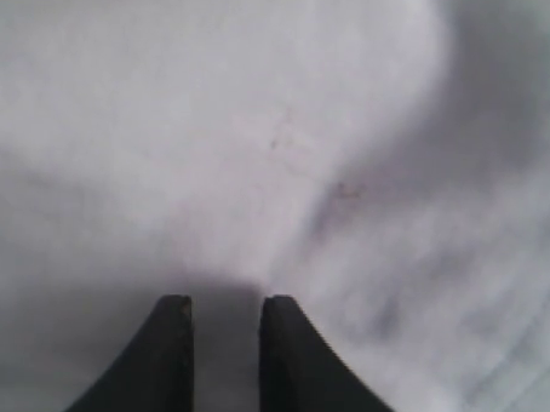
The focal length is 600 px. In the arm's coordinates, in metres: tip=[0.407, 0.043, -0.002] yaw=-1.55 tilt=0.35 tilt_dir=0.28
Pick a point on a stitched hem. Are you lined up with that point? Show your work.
Stitched hem: at (531, 393)
Where the gripper would land: (235, 334)
Gap right in the image ≈ 0.065 m
Gap up in the image ≈ -0.013 m
Image right, in the arm's axes = (cos(yaw), sin(yaw)) = (cos(-1.55), sin(-1.55)) = (0.021, -1.000)
Image up, in the arm's axes = (-sin(yaw), cos(yaw)) = (1.000, 0.021)
Move = gap right × image right + gap up × image up = 0.065 × (0.021, -1.000) + (-0.013) × (1.000, 0.021) = (-0.012, -0.065) m
Target = tip + move = (0.407, 0.043) + (-0.012, -0.065) = (0.395, -0.022) m
Length of the move = √((-0.012)² + (-0.065)²) = 0.066 m
Lined up (within 0.02 m)? 0.066 ≥ 0.02, so no
